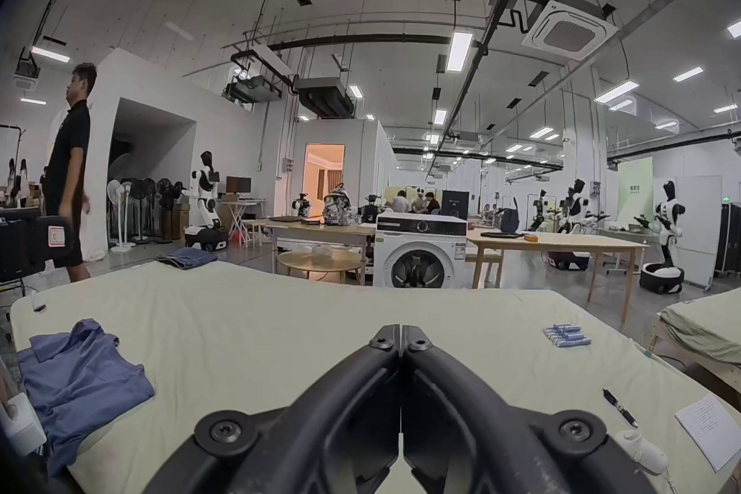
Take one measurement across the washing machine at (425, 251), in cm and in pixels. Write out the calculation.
Actual size ~ 59.2 cm
Opposite edges: (373, 248), (464, 254)
Size in the image = sqrt((464 - 373)**2 + (254 - 248)**2) = 91 px
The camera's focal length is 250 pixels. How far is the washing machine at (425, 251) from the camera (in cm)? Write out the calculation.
Distance from the camera = focal length * actual size / size in the image = 250 * 59.2 / 91 = 162.6 cm
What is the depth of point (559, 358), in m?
0.526
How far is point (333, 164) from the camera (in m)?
6.961
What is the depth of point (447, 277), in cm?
162.4
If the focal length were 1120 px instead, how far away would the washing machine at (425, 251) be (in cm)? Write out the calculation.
Distance from the camera = focal length * actual size / size in the image = 1120 * 59.2 / 91 = 728.6 cm
